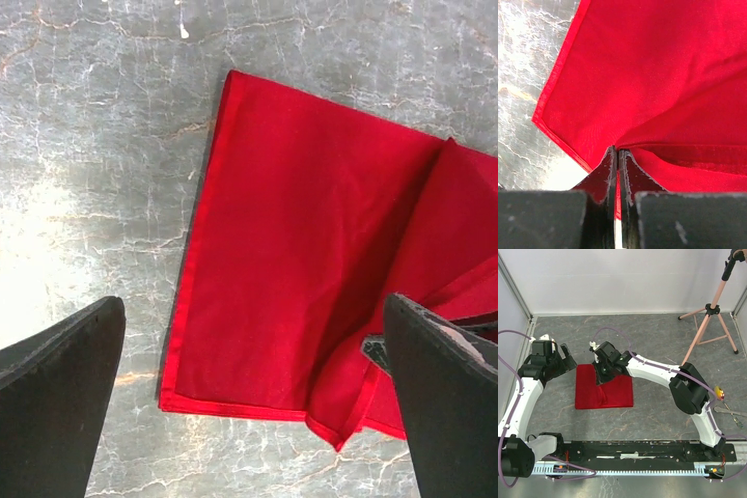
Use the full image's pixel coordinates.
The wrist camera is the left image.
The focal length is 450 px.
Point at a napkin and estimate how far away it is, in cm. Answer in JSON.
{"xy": [299, 227], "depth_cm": 31.5}
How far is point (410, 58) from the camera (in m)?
0.319
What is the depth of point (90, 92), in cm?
26.1
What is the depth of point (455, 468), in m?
0.096
